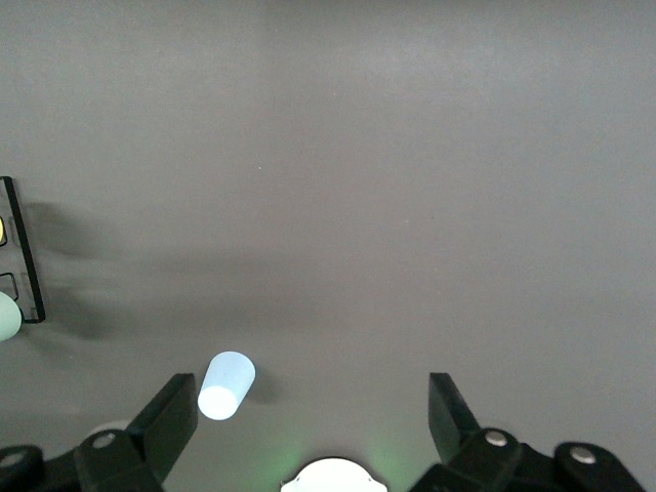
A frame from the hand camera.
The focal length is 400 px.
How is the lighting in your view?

Dim and uneven, with soft shadows and overexposed pale objects

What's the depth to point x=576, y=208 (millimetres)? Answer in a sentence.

From where the picture was taken, point x=576, y=208 is about 568 mm away.

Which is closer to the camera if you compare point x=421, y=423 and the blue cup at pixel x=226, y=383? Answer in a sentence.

Of point x=421, y=423 and the blue cup at pixel x=226, y=383, the camera is closer to the blue cup at pixel x=226, y=383.

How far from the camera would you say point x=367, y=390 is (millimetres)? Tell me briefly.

Point x=367, y=390 appears at a camera distance of 656 mm.

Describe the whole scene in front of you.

A plain grey surface fills most of the view, with my two dark gripper fingers reaching in from the bottom corners. A pale blue, cup-like cylinder lies near the left finger, and a bright white rounded shape is at the bottom edge between the fingers. At the left edge there is part of a black frame with a pale greenish rounded object and a bit of yellow.

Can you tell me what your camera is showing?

My camera shows a mostly bare grey surface with a pale blue cylindrical object near my black gripper fingers and part of a black rack at the left edge.

